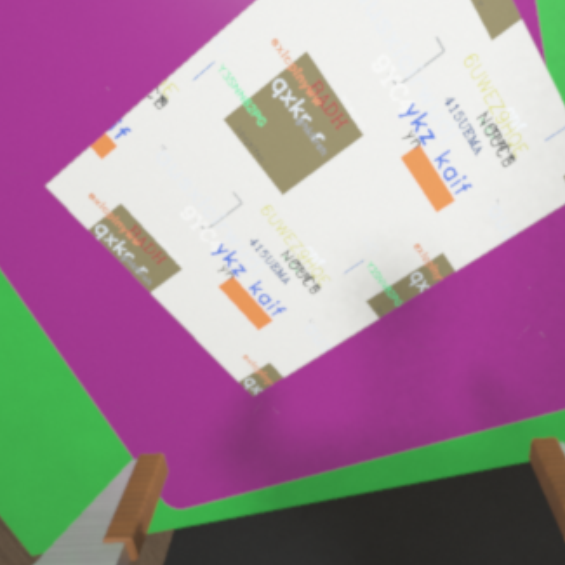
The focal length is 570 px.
Along the tool axis, the sheet of paper at pixel (334, 146) sits beyond the tool tip by 244 mm.
From where the picture was taken, the spot at pixel (138, 53) is about 332 mm away.
The lateral move that lines the hand up with the sheet of paper at pixel (334, 146) is 2 mm to the left.
For the fingers to line up with the spot at pixel (138, 53), the hand should shift 117 mm to the left.
In the tool frame, the up-or-down offset from the tool line to the sheet of paper at pixel (334, 146) is 36 mm up.
In the gripper's forward direction, the gap from the tips to the spot at pixel (259, 395) measures 246 mm.
To be in line with the spot at pixel (259, 395), the fingertips should slide 63 mm to the left.
